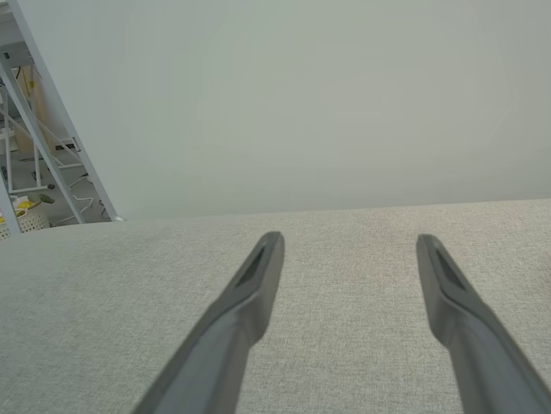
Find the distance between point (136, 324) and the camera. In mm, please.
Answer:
Approximately 334 mm.
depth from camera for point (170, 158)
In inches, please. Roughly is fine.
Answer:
I'd estimate 32 in.
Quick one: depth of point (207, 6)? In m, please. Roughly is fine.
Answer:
Its depth is about 0.62 m.
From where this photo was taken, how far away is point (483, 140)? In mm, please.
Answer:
Maybe 554 mm.
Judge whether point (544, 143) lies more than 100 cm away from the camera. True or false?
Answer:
false
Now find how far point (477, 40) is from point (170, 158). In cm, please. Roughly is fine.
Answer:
I get 66 cm.
